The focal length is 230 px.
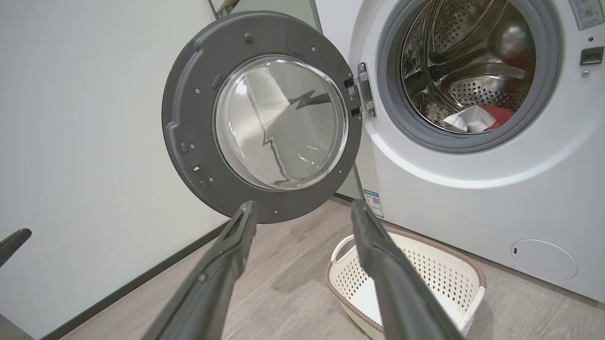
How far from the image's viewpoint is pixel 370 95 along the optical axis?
0.607 m

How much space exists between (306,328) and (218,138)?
1.698 feet

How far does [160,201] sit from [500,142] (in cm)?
120.5

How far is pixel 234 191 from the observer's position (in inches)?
19.62

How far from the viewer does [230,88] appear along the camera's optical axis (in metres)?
0.444

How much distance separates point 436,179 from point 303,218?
600 mm

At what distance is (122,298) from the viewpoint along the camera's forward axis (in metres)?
0.989

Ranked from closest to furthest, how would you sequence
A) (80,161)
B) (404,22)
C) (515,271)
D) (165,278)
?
(404,22)
(515,271)
(80,161)
(165,278)

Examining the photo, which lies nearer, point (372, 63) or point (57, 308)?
point (372, 63)

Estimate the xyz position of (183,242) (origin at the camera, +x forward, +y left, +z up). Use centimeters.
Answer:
(112.8, 58.7, -35.8)

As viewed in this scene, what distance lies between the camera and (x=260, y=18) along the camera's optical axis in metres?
0.440

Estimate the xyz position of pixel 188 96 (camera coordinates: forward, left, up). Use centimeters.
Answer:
(42.3, 21.0, 13.5)

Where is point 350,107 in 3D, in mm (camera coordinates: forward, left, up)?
(591, -123, 159)

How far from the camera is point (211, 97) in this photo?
439 millimetres

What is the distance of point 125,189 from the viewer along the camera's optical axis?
950 mm

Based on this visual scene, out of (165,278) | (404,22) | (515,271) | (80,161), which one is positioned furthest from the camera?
(165,278)

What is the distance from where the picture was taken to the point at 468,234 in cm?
57.7

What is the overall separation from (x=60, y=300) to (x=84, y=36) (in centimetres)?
103.1

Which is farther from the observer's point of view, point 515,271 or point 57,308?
point 57,308

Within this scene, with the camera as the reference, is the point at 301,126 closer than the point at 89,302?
Yes

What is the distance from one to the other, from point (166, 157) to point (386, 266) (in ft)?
3.742

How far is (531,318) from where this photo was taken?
44.9cm

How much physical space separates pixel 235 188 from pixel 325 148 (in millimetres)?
233
